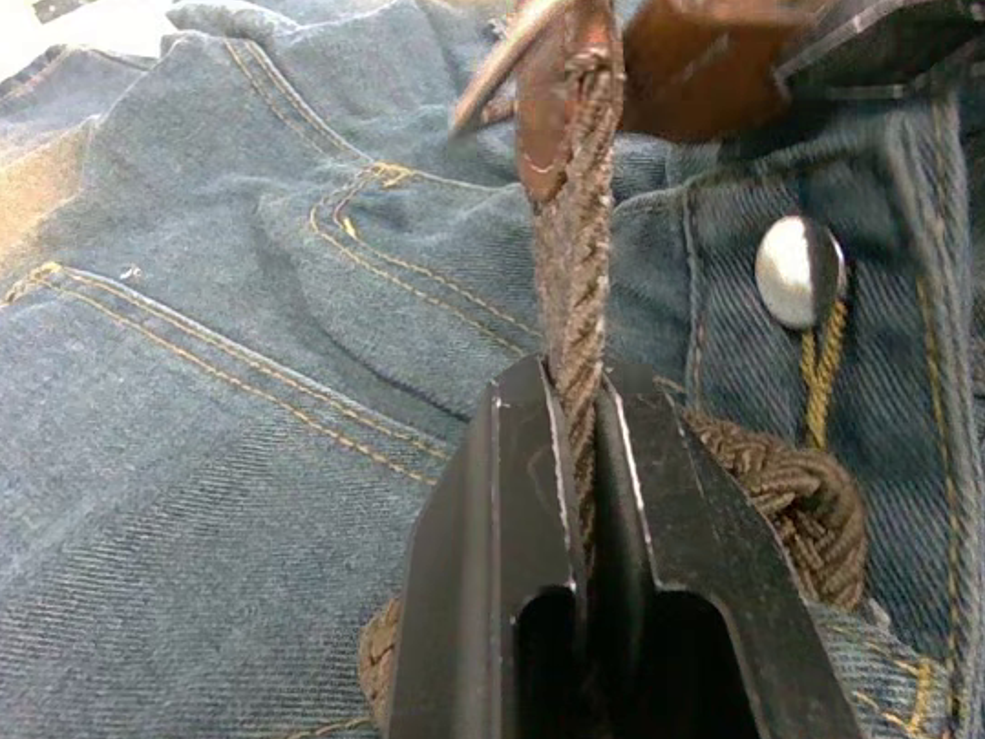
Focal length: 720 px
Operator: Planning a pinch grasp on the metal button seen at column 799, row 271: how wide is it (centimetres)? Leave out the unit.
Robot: 1.6
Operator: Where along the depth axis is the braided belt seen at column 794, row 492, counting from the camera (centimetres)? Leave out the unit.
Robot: 9.8
